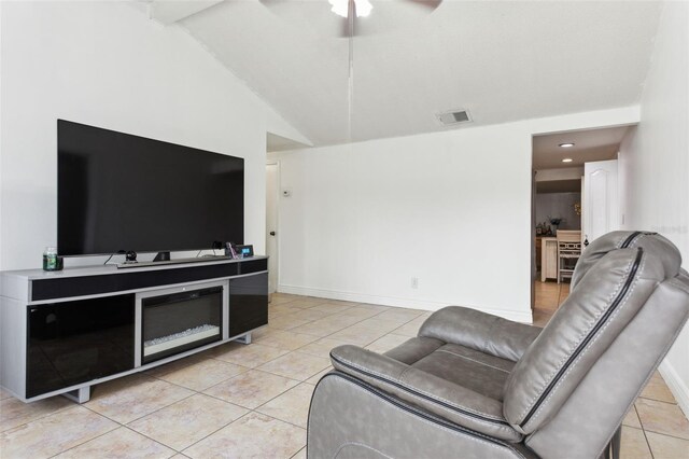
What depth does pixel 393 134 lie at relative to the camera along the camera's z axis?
4.58 m

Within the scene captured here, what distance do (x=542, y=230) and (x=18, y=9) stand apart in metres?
9.03

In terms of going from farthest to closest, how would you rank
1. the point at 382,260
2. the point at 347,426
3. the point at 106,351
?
1. the point at 382,260
2. the point at 106,351
3. the point at 347,426

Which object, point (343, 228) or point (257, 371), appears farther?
point (343, 228)

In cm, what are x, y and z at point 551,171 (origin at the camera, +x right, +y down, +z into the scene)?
(393, -109, 688)

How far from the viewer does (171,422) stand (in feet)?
6.14

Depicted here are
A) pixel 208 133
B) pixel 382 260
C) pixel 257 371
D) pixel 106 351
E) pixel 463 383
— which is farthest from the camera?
pixel 382 260

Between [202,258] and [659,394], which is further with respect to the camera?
[202,258]

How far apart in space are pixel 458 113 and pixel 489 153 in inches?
23.6

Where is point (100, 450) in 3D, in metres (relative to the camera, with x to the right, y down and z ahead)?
(-1.10, 0.99, 1.63)

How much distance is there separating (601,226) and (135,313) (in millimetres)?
5511

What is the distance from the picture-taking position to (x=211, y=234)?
305 cm

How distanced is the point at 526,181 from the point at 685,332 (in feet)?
6.94

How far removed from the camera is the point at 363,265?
4934 mm

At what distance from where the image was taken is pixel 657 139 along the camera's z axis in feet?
8.81

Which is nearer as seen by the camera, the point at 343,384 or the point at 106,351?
the point at 343,384

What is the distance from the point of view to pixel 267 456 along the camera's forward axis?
5.25 ft

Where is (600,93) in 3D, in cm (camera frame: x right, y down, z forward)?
(231, -123, 327)

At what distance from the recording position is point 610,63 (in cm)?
293

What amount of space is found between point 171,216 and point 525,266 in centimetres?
350

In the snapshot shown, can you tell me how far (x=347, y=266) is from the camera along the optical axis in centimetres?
504

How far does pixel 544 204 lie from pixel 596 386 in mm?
8996

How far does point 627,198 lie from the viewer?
418cm
